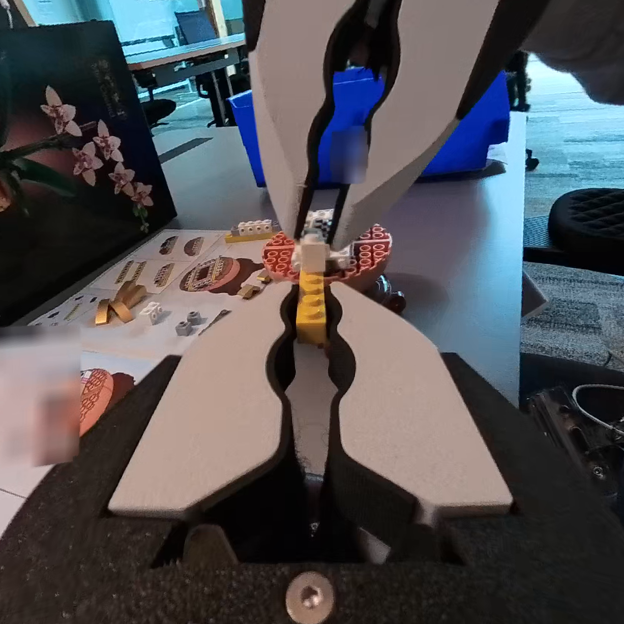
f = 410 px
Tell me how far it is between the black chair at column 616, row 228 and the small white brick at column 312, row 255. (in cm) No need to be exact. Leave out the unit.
34
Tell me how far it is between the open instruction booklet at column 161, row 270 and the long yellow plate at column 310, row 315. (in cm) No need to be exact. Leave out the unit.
30
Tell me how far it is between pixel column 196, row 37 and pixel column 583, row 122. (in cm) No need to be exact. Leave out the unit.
312
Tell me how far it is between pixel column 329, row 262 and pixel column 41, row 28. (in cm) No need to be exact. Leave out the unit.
31
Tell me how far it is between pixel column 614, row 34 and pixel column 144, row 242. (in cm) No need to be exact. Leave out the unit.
40
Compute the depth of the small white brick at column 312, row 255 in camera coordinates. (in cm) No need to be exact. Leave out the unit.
14
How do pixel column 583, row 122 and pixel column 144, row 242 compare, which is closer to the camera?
pixel column 144, row 242
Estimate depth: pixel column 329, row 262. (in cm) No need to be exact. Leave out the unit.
22
